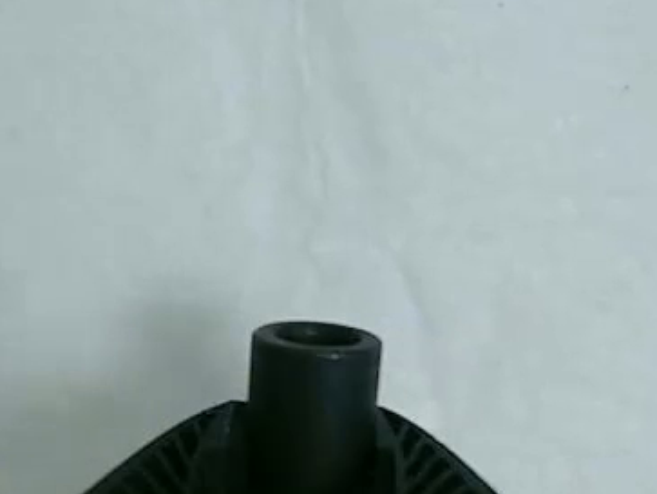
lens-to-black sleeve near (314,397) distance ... 0.12m
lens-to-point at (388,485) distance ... 0.12m
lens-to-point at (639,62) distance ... 0.16m
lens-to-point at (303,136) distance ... 0.16m
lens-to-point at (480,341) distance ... 0.15m
